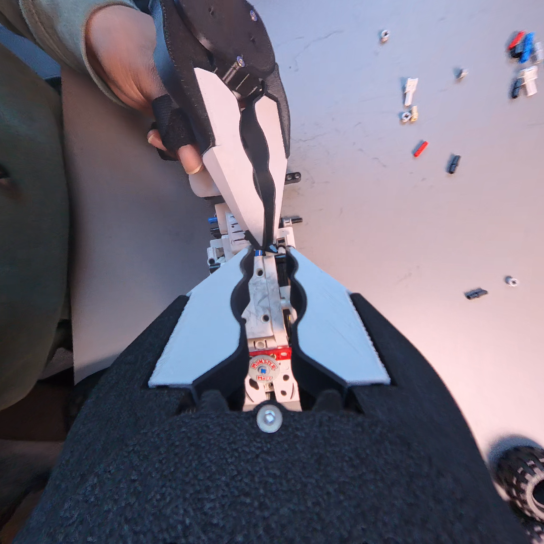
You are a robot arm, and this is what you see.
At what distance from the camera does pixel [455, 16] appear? 21.9 cm
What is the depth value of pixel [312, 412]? 5.4 cm
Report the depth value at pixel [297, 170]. 23.9 cm
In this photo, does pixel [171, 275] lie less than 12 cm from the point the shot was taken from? no
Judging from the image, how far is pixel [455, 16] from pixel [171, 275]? 38.3 cm
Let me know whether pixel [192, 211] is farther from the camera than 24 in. no
